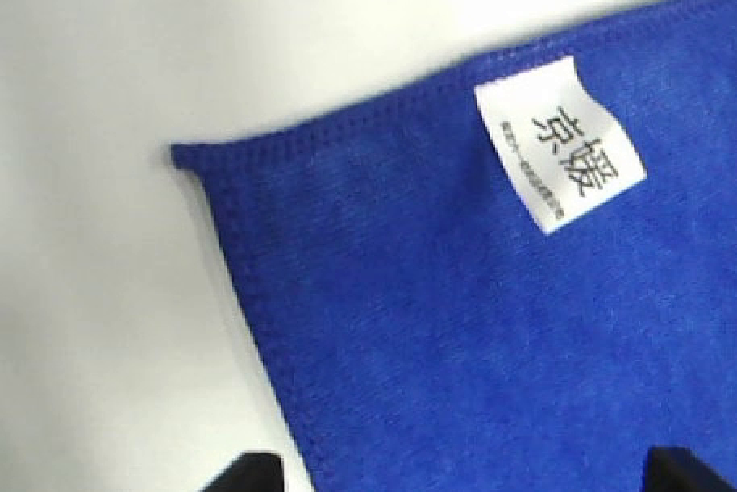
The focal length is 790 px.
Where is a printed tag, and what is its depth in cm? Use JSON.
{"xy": [562, 149], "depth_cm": 17.0}
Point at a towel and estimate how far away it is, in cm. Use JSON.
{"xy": [642, 366], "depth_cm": 20.4}
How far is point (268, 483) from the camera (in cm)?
10.7
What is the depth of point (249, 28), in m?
0.149
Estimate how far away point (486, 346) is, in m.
0.183
